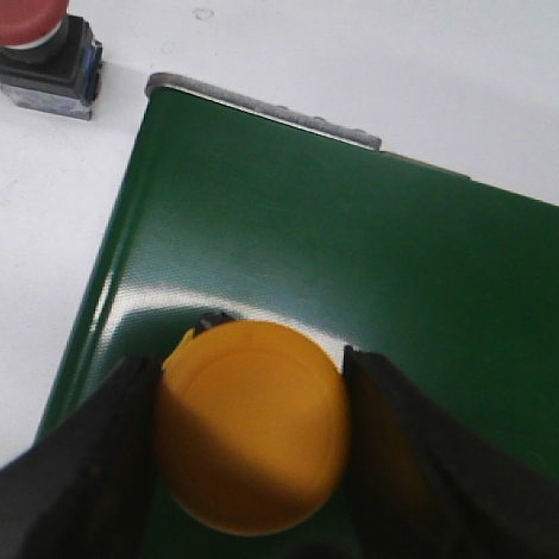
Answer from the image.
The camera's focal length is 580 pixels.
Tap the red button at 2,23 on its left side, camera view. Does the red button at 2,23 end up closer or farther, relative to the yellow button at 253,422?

closer

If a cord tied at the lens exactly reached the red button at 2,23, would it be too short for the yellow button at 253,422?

no

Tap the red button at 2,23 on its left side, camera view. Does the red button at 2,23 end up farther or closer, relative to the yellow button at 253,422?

closer

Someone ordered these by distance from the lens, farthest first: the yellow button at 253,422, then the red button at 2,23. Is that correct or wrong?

wrong

